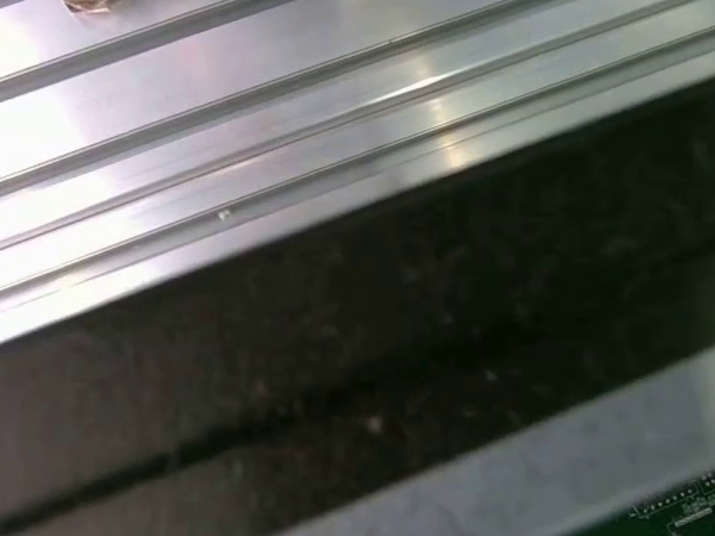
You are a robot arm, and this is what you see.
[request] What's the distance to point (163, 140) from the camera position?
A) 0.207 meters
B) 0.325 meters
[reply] A) 0.207 meters
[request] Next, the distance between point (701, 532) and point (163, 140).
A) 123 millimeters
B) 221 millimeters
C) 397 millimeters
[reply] B) 221 millimeters
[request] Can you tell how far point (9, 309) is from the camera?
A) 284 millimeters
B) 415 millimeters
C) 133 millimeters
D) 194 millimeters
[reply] D) 194 millimeters
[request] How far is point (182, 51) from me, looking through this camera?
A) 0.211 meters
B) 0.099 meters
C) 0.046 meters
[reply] A) 0.211 meters
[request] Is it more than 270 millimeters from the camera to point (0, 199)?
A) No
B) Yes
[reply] A) No
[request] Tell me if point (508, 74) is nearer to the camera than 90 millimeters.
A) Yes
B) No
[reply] B) No
